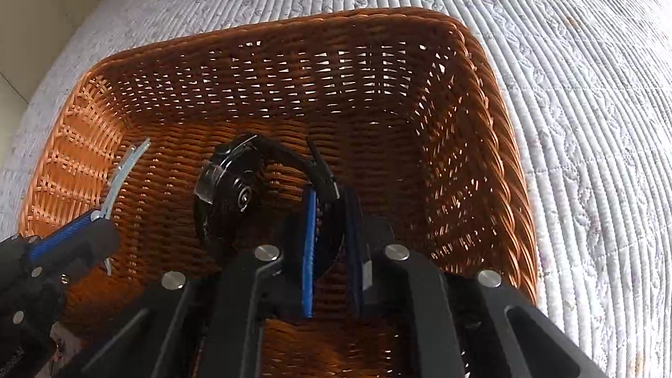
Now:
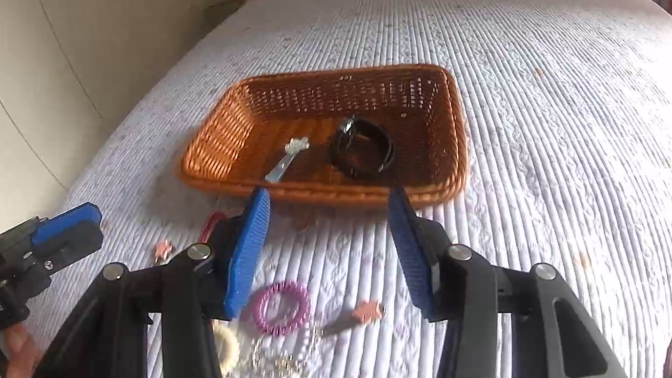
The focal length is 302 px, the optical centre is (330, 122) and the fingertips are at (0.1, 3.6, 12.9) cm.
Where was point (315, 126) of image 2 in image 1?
[204, 143]
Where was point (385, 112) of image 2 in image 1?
[334, 106]
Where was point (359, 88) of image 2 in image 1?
[277, 63]
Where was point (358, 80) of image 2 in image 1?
[275, 48]
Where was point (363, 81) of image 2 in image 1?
[285, 49]
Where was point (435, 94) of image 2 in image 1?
[437, 74]
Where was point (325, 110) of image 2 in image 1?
[219, 110]
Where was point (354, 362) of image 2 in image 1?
out of view
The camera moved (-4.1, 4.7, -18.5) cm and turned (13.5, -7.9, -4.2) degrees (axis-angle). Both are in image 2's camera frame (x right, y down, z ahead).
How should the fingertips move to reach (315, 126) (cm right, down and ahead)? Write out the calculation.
In image 1: (204, 143)
Lens distortion: small
Corrected for the turn = (204, 143) rotated by (-13.5, 7.9, 4.2) degrees = (243, 206)
Parallax in y = 206 - 126 = 80 px
Pixels from centre = 206 - 122 = 84 px
Depth = (focal length × move down - pixels from centre × move ahead) / parallax = (302 × 4.7 - 84 × (-18.5)) / 80 = (1419.4 - (-1554)) / 80 = 2973.4 / 80 = 37.2 cm
Right of the camera = (x - centre x) × depth / focal length = (315 - 330) × 37.2 / 302 = -1.8 cm
Down from the camera = (y - centre y) × depth / focal length = (126 - 122) × 37.2 / 302 = 0.5 cm
Offset = (right, down, depth) - fingertips = (-1.8, 0.5, 37.2) - (0.1, 3.6, 12.9) = (-1.9, -3.1, 24.3) cm
Would closing now pinch that exact spot? no
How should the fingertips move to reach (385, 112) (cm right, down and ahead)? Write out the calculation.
In image 1: (334, 106)
Lens distortion: small
Corrected for the turn = (334, 106) rotated by (-13.5, 7.9, 4.2) degrees = (375, 180)
Parallax in y = 180 - 112 = 68 px
Pixels from centre = 180 - 122 = 58 px
Depth = (focal length × move down - pixels from centre × move ahead) / parallax = (302 × 4.7 - 58 × (-18.5)) / 68 = (1419.4 - (-1073)) / 68 = 2492.4 / 68 = 36.7 cm
Right of the camera = (x - centre x) × depth / focal length = (385 - 330) × 36.7 / 302 = 6.7 cm
Down from the camera = (y - centre y) × depth / focal length = (112 - 122) × 36.7 / 302 = -1.2 cm
Offset = (right, down, depth) - fingertips = (6.7, -1.2, 36.7) - (0.1, 3.6, 12.9) = (6.6, -4.8, 23.8) cm
Would closing now pinch that exact spot? no
